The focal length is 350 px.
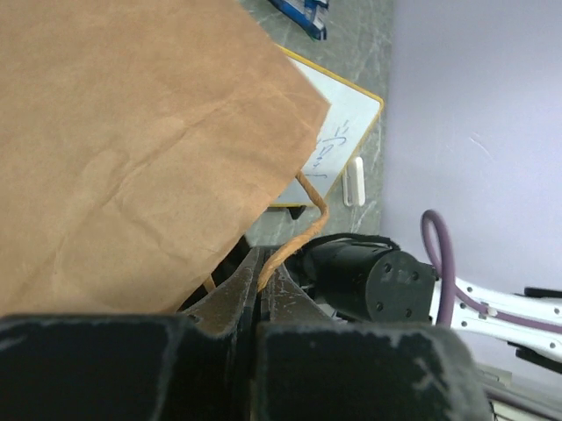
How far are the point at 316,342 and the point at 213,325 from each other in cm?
4.2

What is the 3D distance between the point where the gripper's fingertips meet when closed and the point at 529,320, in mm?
296

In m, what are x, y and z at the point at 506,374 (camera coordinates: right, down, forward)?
(0.513, 0.366, 0.769)

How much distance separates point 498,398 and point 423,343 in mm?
920

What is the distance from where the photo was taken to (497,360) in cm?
78.1

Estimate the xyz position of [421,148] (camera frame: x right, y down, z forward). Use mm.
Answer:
(355, -161, 857)

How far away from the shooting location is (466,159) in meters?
0.79

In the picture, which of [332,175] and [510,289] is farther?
[510,289]

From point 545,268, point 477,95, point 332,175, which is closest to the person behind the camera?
point 332,175

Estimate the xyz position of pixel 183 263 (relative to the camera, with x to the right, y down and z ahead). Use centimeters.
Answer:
(-4.3, 2.2, 15.1)

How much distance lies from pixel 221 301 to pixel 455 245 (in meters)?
0.85

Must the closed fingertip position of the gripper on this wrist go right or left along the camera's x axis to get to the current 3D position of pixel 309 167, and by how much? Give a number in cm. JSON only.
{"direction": "right", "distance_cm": 4.4}

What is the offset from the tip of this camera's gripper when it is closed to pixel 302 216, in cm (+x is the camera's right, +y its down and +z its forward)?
(4.0, -1.3, 48.6)

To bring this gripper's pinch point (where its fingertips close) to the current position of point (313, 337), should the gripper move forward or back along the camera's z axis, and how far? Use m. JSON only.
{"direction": "back", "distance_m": 0.116}

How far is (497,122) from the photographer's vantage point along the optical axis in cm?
74.6

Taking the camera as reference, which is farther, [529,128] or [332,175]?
[529,128]

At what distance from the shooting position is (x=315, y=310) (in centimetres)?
8.1

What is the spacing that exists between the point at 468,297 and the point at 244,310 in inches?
12.03

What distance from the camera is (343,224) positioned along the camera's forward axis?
75.3cm

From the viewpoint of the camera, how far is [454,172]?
808mm

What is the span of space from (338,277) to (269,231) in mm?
333

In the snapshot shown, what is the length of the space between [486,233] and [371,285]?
0.68 metres

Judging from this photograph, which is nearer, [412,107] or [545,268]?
[545,268]

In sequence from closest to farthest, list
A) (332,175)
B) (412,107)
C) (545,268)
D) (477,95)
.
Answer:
(332,175)
(545,268)
(477,95)
(412,107)

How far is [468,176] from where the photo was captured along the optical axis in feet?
2.59

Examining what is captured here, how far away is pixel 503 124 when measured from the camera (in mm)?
737

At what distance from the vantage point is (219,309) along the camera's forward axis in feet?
0.27
